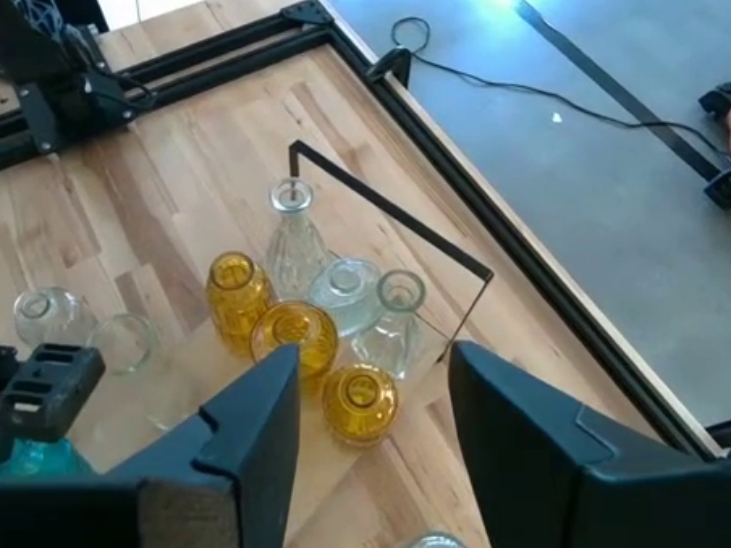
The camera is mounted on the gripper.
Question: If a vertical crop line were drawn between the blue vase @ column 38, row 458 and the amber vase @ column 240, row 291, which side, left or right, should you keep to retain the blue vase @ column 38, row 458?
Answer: left

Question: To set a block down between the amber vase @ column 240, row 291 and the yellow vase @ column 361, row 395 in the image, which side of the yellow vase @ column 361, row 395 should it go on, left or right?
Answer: left

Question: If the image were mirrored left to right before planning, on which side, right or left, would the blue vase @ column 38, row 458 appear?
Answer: right

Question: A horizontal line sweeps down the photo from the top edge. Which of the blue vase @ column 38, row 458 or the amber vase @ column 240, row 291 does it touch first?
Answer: the amber vase

